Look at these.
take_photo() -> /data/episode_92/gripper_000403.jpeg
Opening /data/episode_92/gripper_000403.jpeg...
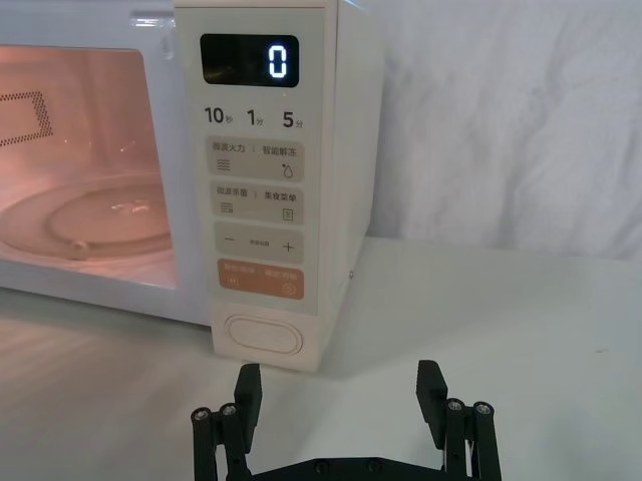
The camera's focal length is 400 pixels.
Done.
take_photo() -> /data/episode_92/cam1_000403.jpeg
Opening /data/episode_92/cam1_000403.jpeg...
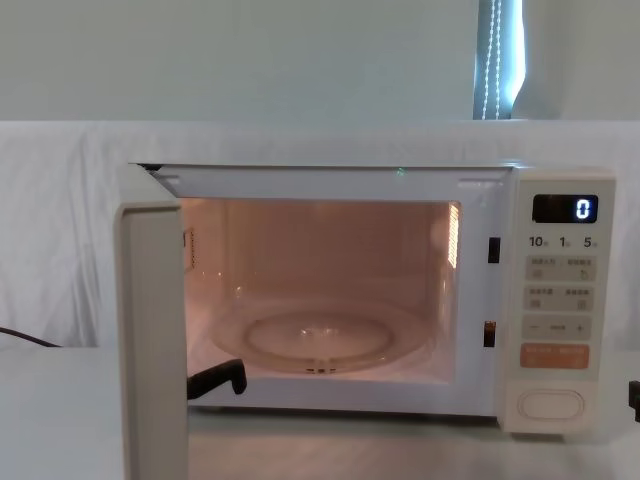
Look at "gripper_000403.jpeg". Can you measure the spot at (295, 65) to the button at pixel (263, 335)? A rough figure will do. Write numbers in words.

eighteen centimetres

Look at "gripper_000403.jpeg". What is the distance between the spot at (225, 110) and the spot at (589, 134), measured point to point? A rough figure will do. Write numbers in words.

forty-nine centimetres

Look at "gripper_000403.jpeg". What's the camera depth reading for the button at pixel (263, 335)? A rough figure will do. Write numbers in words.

twenty-eight centimetres

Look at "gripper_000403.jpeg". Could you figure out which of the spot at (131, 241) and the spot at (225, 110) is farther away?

the spot at (131, 241)

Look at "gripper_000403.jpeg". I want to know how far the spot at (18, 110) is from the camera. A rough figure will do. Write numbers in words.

forty-eight centimetres

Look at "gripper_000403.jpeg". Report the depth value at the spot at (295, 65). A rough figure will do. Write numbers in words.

twenty centimetres

